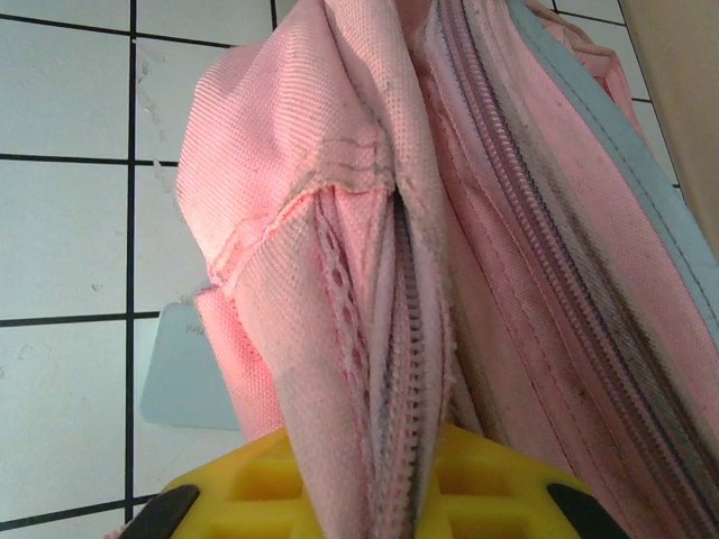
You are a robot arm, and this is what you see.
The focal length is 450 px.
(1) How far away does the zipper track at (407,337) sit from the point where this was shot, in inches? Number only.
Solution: 2.7
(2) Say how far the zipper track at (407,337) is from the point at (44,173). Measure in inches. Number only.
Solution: 11.1
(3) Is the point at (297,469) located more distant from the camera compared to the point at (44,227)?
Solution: Nope.
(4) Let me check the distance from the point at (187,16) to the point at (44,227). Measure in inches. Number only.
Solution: 7.3
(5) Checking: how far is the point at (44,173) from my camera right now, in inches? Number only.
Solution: 10.3
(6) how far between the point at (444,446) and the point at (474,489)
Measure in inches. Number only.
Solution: 0.3
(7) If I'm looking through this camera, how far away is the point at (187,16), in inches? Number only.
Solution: 12.7
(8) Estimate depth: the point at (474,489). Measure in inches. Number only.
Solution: 2.8
